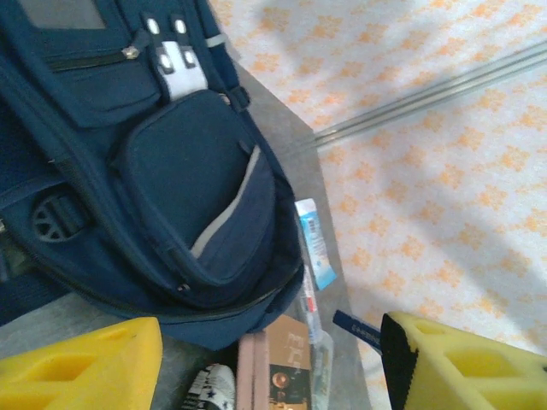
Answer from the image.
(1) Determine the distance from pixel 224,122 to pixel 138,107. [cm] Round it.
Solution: approx. 14 cm
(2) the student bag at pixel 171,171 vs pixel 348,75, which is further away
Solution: pixel 348,75
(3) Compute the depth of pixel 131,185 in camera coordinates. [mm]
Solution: approx. 232 mm
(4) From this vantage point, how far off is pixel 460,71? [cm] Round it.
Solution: approx. 75 cm
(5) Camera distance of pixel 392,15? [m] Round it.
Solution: approx. 0.57 m
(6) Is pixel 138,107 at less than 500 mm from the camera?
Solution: yep
